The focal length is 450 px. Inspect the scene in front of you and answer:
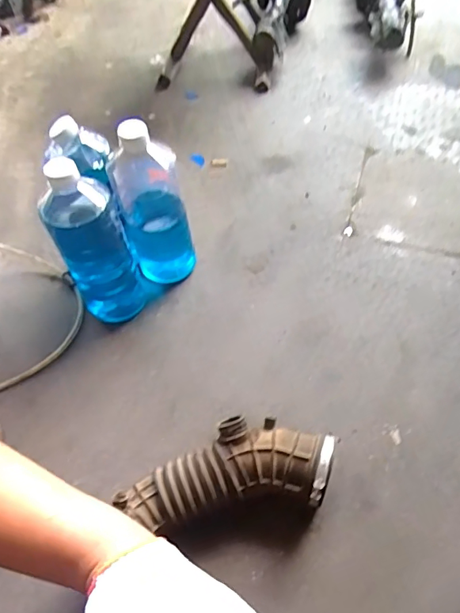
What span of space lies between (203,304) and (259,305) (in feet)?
0.329

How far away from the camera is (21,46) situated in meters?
1.312

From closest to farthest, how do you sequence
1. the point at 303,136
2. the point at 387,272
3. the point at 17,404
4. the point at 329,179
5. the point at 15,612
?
the point at 15,612 < the point at 17,404 < the point at 387,272 < the point at 329,179 < the point at 303,136

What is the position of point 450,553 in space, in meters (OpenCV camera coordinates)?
(0.289, 0.325, 0.513)

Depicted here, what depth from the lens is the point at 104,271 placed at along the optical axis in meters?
0.734

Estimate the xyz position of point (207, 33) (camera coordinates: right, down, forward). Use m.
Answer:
(-0.044, -0.651, 1.286)

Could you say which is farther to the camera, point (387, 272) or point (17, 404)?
point (387, 272)

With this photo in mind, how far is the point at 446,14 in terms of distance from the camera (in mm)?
1384

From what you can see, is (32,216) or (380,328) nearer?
(380,328)

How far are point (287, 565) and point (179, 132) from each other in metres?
0.926

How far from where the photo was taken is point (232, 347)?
29.72 inches

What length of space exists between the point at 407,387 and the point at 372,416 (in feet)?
0.272

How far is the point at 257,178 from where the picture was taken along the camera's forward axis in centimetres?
100.6

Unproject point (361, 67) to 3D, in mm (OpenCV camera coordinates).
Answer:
(336, -574, 1231)

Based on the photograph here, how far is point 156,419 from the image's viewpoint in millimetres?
695

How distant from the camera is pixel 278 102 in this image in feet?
3.816

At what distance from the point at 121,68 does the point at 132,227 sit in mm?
646

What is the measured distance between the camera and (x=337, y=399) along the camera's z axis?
66.7 centimetres

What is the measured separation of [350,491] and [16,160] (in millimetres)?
929

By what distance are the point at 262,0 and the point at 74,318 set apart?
947 millimetres

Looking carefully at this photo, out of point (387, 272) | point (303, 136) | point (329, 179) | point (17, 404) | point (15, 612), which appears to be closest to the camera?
point (15, 612)

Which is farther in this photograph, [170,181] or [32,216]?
[32,216]

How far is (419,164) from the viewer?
100.7cm
